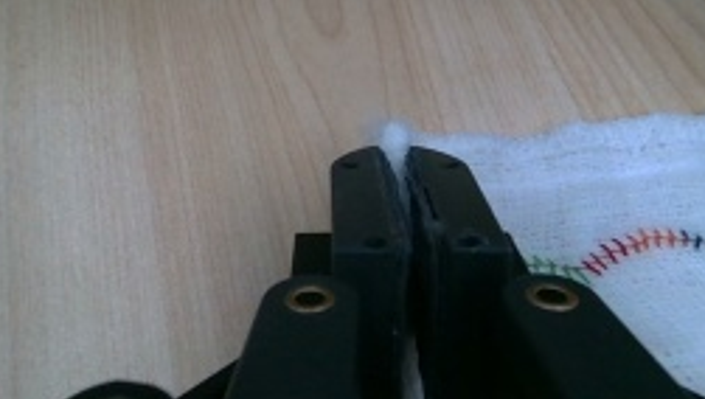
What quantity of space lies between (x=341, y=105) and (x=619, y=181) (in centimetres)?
5.8

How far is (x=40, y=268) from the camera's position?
0.107 m

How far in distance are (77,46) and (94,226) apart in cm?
4.1

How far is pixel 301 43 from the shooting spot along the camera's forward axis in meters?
0.132

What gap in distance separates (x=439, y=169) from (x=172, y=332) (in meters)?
0.053

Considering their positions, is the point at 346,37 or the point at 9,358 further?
the point at 346,37

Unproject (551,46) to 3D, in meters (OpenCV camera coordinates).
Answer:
(0.046, -0.035, 0.139)

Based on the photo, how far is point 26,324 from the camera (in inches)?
4.07

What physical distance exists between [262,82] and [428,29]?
4.0 cm

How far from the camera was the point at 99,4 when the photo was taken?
13.0cm

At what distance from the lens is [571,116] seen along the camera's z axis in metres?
0.132

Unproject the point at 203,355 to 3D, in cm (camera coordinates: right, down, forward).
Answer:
(-2.5, 2.6, 10.5)

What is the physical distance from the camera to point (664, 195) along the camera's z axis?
0.412 ft

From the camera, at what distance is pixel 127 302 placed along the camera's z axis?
0.350ft

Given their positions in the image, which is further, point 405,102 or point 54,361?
point 405,102

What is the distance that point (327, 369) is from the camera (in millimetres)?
59

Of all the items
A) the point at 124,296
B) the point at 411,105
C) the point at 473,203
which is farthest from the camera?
the point at 411,105

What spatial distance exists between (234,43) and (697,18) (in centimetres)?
11.3

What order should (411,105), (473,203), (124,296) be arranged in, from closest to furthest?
(473,203)
(124,296)
(411,105)

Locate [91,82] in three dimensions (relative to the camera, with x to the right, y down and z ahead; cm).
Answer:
(-5.3, -2.4, 12.2)

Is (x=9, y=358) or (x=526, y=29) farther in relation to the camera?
(x=526, y=29)

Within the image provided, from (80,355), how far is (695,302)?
0.099m

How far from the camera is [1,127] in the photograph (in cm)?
11.6
